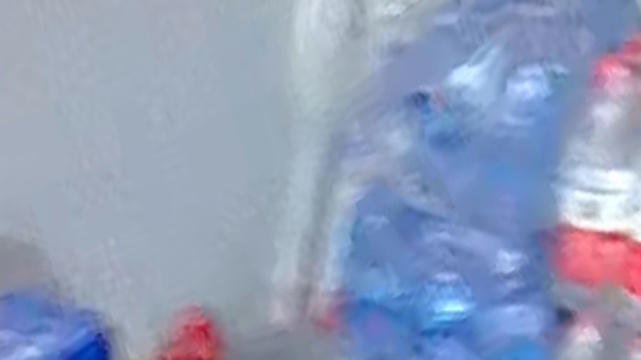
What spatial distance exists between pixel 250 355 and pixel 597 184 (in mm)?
577

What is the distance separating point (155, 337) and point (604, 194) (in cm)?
70.5

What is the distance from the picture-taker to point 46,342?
105.7 cm

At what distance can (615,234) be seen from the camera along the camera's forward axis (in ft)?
4.906

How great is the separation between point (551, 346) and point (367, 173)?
31.3 cm

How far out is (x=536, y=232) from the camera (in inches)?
61.15

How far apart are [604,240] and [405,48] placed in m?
0.329

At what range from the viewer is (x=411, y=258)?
164.6 cm

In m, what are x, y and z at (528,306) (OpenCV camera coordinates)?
(0.249, 0.154, 1.570)

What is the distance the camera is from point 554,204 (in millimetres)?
1518

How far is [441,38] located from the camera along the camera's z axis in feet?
5.086

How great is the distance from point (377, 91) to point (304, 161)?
7.28 inches

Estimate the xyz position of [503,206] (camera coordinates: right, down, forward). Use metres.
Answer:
(0.218, 0.032, 1.563)

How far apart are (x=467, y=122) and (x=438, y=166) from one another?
2.67 inches

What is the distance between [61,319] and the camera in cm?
107.8

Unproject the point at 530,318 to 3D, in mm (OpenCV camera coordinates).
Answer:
(252, 168, 1577)

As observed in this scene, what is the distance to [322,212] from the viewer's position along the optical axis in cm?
173.4

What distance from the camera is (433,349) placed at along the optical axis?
1643mm
